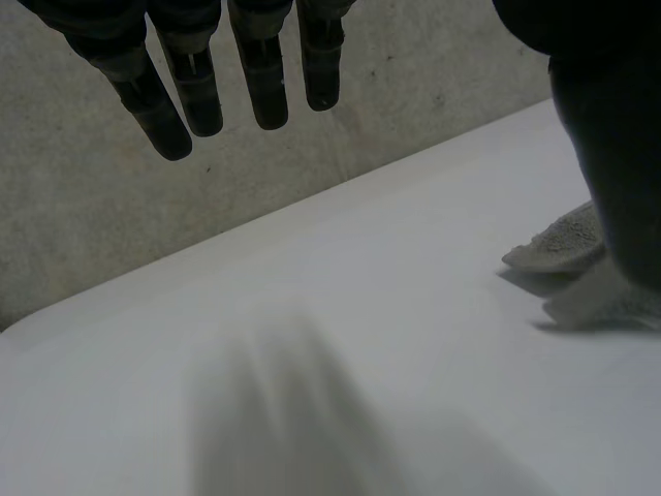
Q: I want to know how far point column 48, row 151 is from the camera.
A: 21.3 in
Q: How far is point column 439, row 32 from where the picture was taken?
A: 27.3 in
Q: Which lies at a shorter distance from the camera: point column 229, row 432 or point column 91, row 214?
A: point column 229, row 432
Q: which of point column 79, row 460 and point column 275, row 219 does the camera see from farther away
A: point column 275, row 219
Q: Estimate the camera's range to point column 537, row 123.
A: 26.1 in
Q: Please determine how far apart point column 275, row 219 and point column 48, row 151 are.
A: 12.6 in
